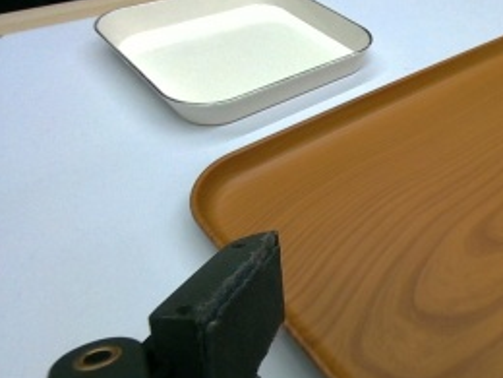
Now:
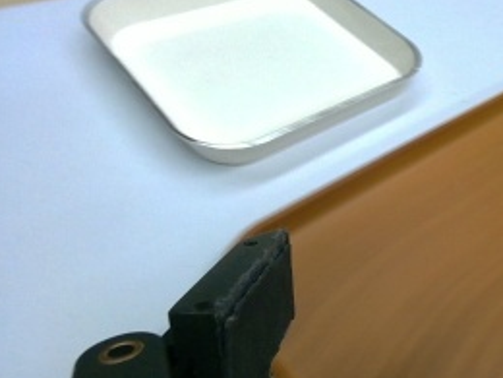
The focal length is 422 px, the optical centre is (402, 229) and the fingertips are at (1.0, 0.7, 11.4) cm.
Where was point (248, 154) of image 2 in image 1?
[225, 113]
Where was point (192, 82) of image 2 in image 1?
[182, 68]
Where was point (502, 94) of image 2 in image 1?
[443, 61]
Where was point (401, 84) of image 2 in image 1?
[353, 58]
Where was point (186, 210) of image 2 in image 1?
[173, 157]
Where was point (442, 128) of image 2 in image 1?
[387, 87]
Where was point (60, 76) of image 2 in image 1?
[76, 72]
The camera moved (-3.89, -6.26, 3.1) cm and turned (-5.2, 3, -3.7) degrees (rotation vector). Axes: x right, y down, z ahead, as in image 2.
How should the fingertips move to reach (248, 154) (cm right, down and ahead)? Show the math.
In image 1: (225, 113)
Lens distortion: small
Corrected for the turn = (225, 113) rotated by (5.2, -3, 3.7) degrees = (202, 55)
Shift in y = 55 - 154 = -99 px
Pixels from centre = 55 - 229 = -174 px
Depth = (focal length * move down - pixels from centre * move ahead) / shift = (422 * (-6.26) - (-174) * 3.1) / (-99) = (-2641.72 - (-539.4)) / (-99) = -2102.32 / (-99) = 21.2 cm
Right of the camera = (x - centre x) * depth / focal length = (248 - 402) * 21.2 / 422 = -7.7 cm
Down from the camera = (y - centre y) * depth / focal length = (154 - 229) * 21.2 / 422 = -3.8 cm
From the fingertips = (right, down, depth) - fingertips = (-7.7, -3.8, 21.2) - (1.0, 0.7, 11.4) = (-8.7, -4.5, 9.8) cm
Between the fingers? no
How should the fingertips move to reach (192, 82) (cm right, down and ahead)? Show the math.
In image 1: (182, 68)
Lens distortion: small
Corrected for the turn = (182, 68) rotated by (5.2, -3, 3.7) degrees = (156, 1)
Shift in y = 1 - 82 = -81 px
Pixels from centre = 1 - 229 = -228 px
Depth = (focal length * move down - pixels from centre * move ahead) / shift = (422 * (-6.26) - (-228) * 3.1) / (-81) = (-2641.72 - (-706.8)) / (-81) = -1934.92 / (-81) = 23.9 cm
Right of the camera ≈ -12.1 cm
Down from the camera ≈ -8.4 cm
From the fingertips = (right, down, depth) - fingertips = (-12.1, -8.4, 23.9) - (1.0, 0.7, 11.4) = (-13.1, -9.1, 12.5) cm
Between the fingers? no
